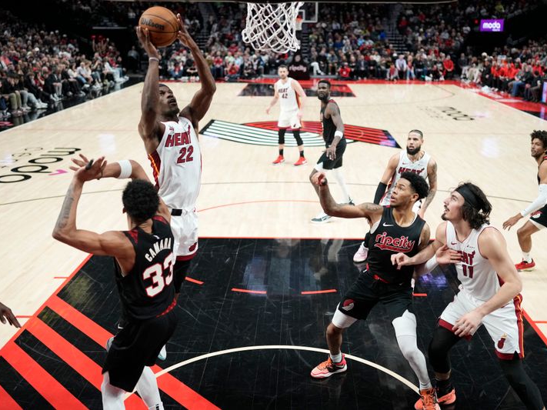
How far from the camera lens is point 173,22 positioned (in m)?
4.49

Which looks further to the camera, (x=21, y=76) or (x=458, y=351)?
(x=21, y=76)

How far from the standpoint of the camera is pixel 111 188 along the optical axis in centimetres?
900

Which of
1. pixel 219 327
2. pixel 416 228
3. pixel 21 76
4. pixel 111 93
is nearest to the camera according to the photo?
pixel 416 228

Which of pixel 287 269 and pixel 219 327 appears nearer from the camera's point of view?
pixel 219 327

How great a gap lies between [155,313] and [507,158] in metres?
9.53

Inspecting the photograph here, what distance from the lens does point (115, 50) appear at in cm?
2614

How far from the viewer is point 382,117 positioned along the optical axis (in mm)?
15571

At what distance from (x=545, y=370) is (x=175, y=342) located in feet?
9.61

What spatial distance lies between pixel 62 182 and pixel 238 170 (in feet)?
9.76

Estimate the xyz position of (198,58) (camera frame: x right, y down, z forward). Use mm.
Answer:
(-579, -1141, 4342)

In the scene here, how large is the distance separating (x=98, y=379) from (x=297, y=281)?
2287mm

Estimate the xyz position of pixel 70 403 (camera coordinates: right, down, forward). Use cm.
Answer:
(-141, 138, 390)

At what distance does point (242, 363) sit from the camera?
4.37 m

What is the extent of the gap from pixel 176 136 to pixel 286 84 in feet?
20.5

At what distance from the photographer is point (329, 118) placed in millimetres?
7559

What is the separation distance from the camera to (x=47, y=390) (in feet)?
13.2

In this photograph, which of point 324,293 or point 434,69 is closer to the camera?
point 324,293

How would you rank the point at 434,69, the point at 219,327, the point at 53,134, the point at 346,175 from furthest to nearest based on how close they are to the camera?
the point at 434,69, the point at 53,134, the point at 346,175, the point at 219,327

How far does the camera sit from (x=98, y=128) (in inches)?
547

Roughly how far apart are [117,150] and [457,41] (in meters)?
21.8

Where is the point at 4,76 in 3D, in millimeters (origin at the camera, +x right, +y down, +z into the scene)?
(-7548, -3602, 15735)

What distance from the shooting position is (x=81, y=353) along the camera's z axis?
4489mm
